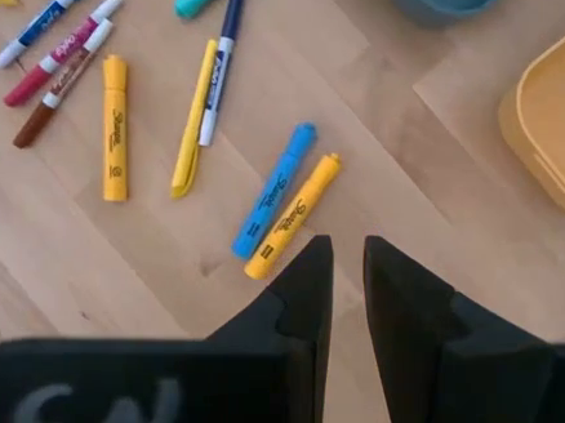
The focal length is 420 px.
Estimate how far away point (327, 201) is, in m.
0.345
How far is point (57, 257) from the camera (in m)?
0.372
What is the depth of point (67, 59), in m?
0.357
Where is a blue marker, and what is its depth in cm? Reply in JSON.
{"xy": [254, 228], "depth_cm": 33.6}
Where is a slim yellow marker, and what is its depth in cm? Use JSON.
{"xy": [114, 173], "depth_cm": 34.4}
